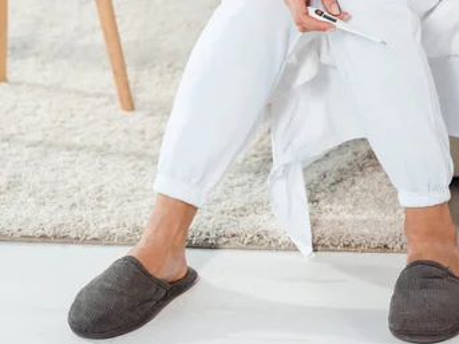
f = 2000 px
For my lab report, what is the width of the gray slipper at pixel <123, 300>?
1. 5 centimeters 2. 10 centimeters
2.
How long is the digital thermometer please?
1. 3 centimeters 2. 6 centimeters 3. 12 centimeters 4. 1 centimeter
3.
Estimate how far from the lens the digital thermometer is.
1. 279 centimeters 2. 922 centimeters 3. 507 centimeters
1.
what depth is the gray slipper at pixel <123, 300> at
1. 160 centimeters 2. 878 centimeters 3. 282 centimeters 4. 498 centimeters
3.
